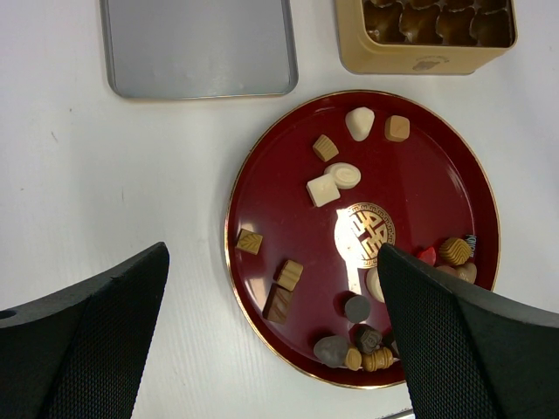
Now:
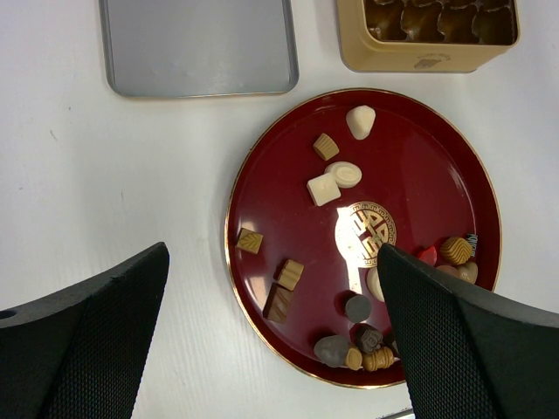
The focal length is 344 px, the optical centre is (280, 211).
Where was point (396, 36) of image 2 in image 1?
[395, 38]
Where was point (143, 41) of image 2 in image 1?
[144, 43]
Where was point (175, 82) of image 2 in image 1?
[175, 84]
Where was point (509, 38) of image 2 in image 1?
[507, 41]
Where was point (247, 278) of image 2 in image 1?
[247, 279]
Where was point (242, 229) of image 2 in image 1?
[242, 229]
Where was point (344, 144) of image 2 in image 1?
[343, 145]
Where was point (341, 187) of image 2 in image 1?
[340, 188]
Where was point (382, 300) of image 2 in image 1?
[381, 301]
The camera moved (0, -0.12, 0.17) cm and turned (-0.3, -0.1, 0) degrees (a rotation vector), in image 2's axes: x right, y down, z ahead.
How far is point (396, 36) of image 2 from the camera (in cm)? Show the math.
In image 1: (395, 38)
Lens distortion: small
With the camera's turn undone = (395, 38) rotated by (0.3, 0.1, 0) degrees = (396, 36)
Parallax in x = 396 − 396 = 0 px, too small to triangulate
Depth ≈ 36.2 cm
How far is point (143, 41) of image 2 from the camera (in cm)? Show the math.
In image 1: (144, 43)
Lens distortion: small
With the camera's turn undone = (144, 43) rotated by (0.3, 0.1, 0) degrees = (144, 41)
Parallax in x = 144 − 143 = 1 px, too small to triangulate
Depth ≈ 33.1 cm
